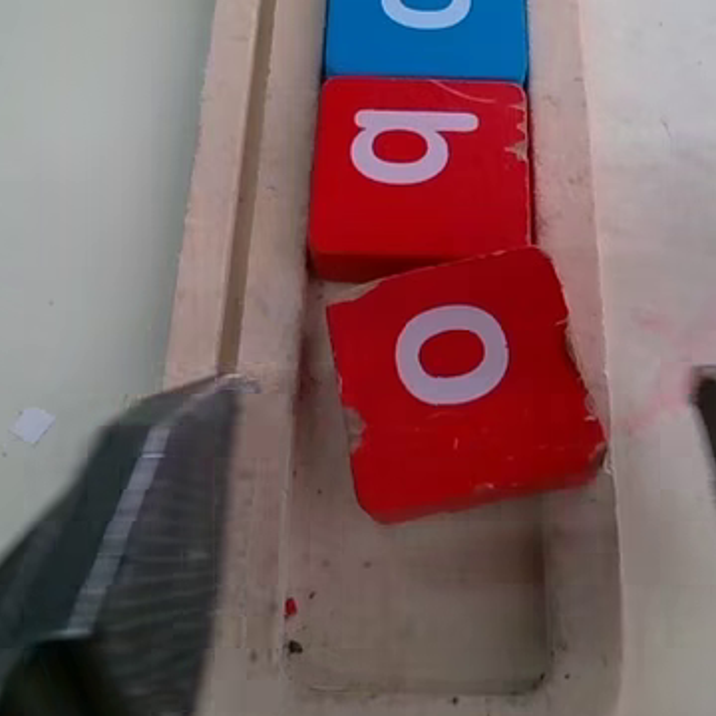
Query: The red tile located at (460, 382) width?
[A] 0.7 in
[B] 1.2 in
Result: B
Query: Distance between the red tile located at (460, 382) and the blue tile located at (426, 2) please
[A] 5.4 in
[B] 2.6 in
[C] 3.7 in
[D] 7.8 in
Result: B
